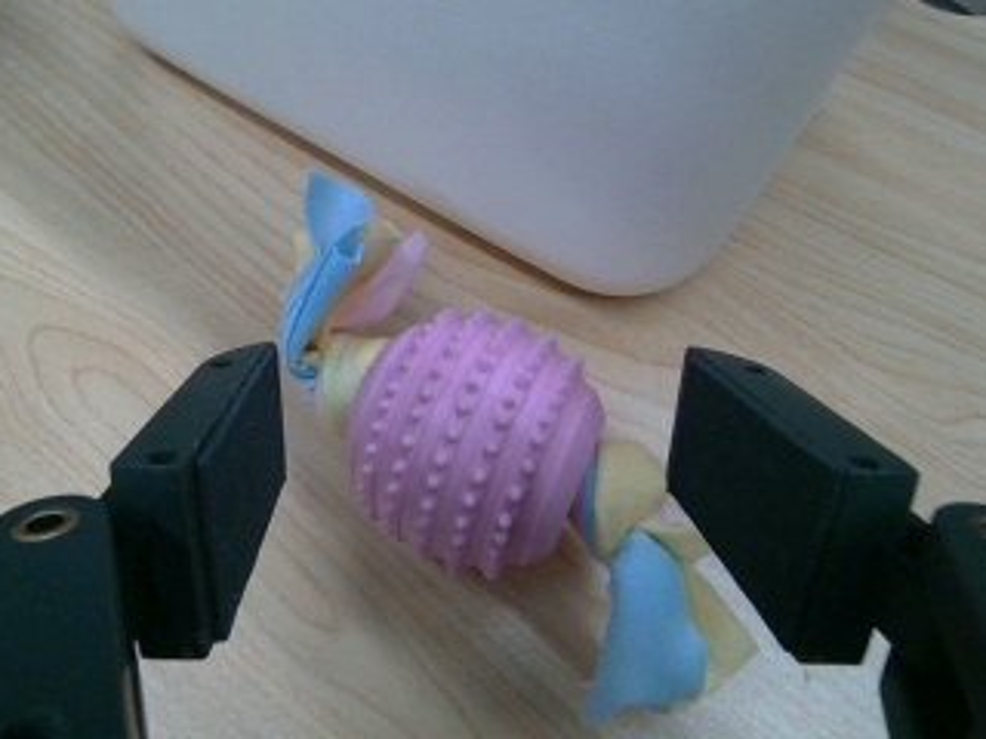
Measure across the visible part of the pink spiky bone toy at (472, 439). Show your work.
Physical span ≈ 11.9 cm
Opposite edges: (299, 278), (726, 674)
Apparent span = √((726 - 299)² + (674 - 278)²) = 582 px
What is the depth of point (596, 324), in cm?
20.2
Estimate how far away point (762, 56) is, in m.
0.13
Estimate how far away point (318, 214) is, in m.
0.15
